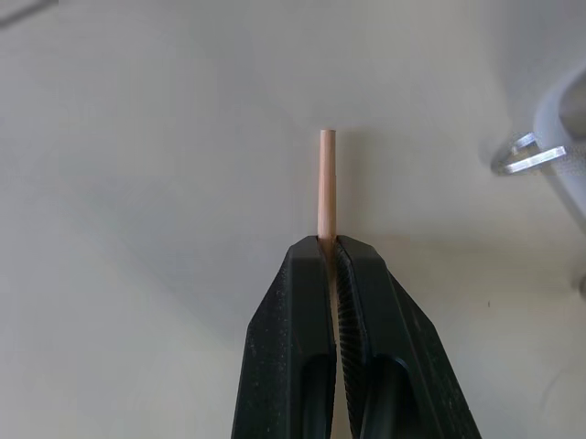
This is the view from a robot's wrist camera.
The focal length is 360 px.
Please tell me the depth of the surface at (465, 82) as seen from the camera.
4.5 inches.
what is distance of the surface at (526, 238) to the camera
4.7 inches.
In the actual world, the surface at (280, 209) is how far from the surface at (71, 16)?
3.3 inches.
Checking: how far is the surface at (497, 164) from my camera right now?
4.6 inches.
